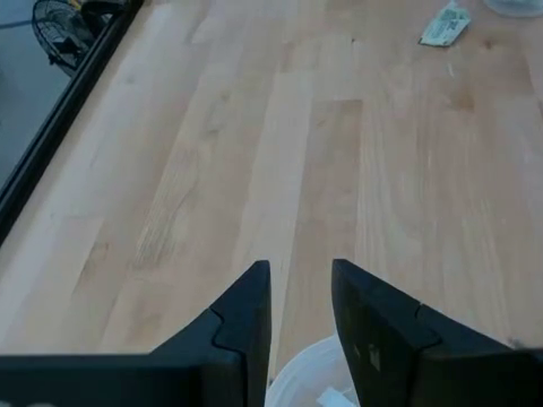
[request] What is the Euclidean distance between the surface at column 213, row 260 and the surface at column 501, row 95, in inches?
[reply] Around 11.1 in, point to point.
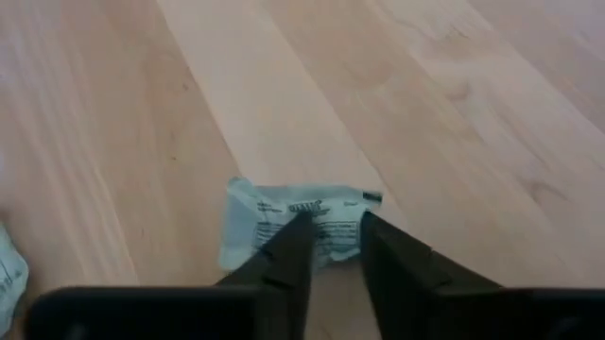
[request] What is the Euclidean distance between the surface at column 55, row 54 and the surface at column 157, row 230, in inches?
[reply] Around 2.7 in, point to point.
